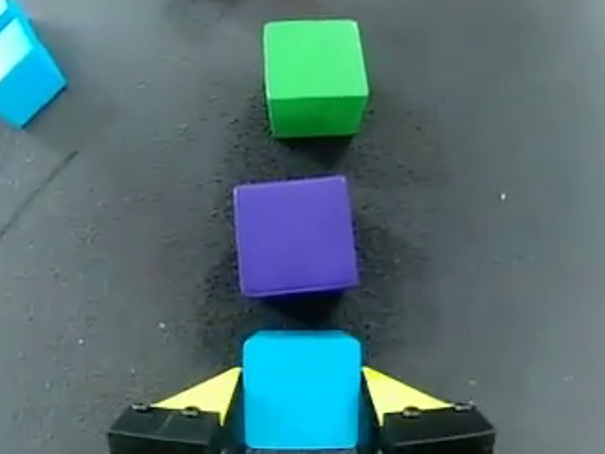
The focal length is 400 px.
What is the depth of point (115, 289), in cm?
12.8
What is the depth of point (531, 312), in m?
0.127
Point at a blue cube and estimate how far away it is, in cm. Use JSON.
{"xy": [300, 391], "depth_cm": 9.9}
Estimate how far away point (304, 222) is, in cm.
10.2
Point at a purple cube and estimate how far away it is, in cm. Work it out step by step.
Pixel: (296, 237)
Edge pixels: (236, 243), (352, 232)
Span in pixels = √((352 − 236)² + (243 − 232)²) = 117 px
Physical span ≈ 3.0 cm
Depth = focal length × physical span / span in pixels = 400 × 3.0 / 117 = 10.3 cm
